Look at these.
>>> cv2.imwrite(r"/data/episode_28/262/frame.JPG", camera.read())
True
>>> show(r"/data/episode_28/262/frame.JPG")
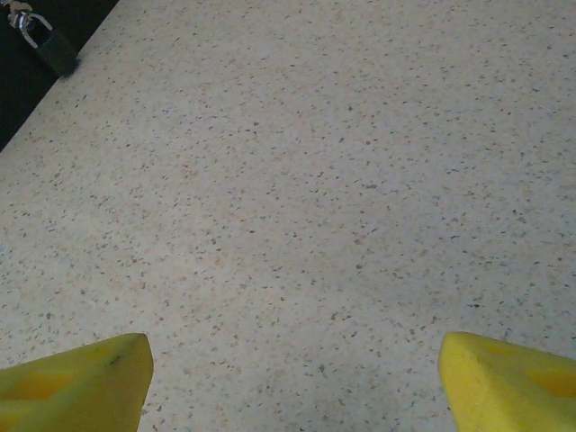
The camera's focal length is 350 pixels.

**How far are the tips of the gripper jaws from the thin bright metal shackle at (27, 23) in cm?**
about 36.2 cm

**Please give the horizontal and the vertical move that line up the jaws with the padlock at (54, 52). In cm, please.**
21.7 cm to the left and 6.8 cm up

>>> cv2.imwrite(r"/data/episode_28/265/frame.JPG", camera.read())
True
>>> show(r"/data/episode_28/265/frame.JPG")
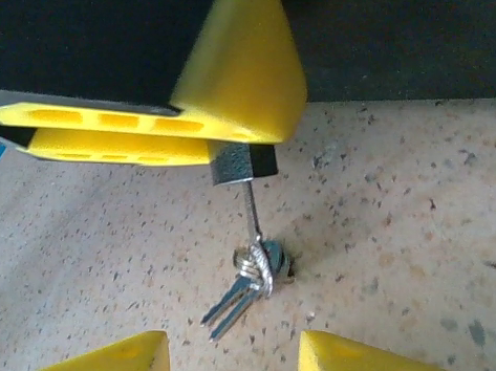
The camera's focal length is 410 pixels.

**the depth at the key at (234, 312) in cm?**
about 13.9 cm

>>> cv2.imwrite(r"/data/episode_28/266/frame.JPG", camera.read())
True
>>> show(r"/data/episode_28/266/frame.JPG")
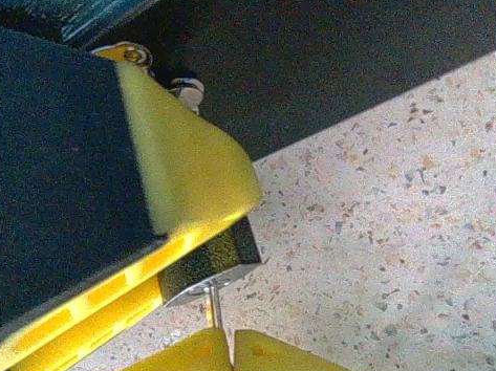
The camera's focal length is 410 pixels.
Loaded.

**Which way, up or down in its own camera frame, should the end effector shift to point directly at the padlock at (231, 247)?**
up

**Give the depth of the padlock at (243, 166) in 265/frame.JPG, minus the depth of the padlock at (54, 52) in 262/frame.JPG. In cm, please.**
-22.1 cm

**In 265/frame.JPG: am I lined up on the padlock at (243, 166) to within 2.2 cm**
no

